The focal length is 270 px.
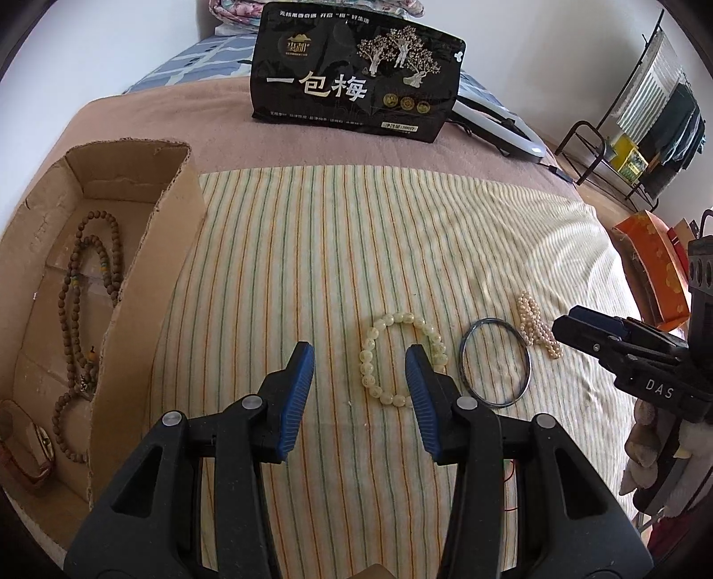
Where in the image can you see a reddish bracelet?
[31,450]

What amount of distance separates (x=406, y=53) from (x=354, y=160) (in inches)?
5.79

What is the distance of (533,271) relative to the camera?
0.766 ft

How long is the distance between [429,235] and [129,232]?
9.76 inches

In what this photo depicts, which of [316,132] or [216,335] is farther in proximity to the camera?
[316,132]

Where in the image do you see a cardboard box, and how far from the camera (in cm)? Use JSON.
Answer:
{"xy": [146, 285], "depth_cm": 11.1}

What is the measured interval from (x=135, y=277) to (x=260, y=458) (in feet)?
0.32

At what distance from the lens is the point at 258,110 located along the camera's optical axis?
0.26 metres

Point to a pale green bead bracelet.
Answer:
(400, 356)

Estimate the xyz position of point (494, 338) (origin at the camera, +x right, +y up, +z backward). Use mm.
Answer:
(104, -44, -189)

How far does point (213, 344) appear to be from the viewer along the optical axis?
0.14 metres

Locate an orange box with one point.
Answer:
[659,267]

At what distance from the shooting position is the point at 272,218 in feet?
0.65

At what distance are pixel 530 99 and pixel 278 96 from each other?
1911 mm

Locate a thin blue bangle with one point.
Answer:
[495, 361]

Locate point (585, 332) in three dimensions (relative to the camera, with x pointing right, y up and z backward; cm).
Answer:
(14.9, -3.4, -13.2)

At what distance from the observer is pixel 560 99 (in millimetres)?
1201

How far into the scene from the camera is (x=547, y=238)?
0.859 feet

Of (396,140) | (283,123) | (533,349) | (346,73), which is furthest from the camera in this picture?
(396,140)

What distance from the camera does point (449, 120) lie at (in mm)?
363

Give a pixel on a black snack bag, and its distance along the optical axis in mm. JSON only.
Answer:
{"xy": [356, 75], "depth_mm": 242}

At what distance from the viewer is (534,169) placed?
378mm

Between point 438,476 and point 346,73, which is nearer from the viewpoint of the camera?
point 438,476
